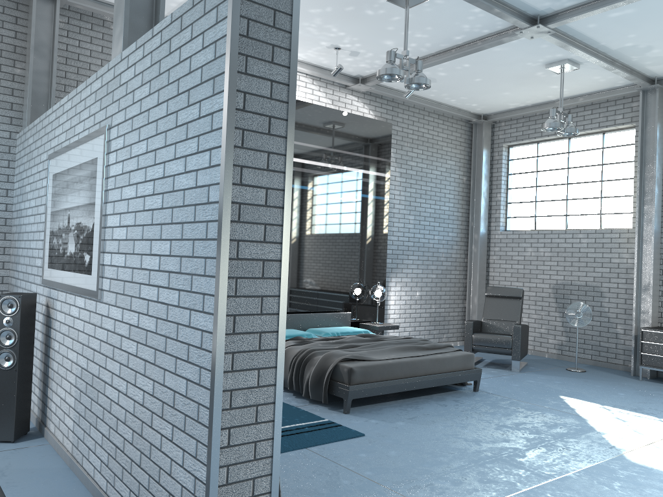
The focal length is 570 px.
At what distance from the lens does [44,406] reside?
169 inches

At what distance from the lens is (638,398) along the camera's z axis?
6.36 meters

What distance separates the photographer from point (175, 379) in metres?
2.44

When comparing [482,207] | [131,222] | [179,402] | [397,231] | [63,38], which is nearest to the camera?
[179,402]

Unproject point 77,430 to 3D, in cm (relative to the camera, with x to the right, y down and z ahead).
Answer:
(-158, 113, 357)

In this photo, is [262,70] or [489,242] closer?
[262,70]

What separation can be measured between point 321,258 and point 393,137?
94.4 inches

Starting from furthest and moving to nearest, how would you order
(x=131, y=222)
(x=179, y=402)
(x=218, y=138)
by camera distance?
(x=131, y=222) > (x=179, y=402) > (x=218, y=138)

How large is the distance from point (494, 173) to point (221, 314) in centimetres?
859

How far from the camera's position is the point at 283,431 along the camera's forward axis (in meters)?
4.54

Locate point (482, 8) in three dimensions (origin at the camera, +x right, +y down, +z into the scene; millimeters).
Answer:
(1458, -2323, 5560)

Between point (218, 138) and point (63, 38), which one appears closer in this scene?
point (218, 138)

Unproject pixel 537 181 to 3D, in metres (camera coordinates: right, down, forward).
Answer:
(3.42, -1.11, 9.52)

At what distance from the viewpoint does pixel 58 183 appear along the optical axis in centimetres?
419

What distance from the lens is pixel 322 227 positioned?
7916 mm

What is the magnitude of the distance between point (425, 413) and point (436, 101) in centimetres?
552

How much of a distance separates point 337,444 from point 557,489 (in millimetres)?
1551

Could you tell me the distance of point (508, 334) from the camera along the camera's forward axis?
26.9ft

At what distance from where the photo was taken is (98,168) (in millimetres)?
3415

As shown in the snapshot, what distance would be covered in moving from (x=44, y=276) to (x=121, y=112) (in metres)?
1.88

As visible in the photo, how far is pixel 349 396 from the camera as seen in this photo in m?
5.17

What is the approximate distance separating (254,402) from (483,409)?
3855 millimetres
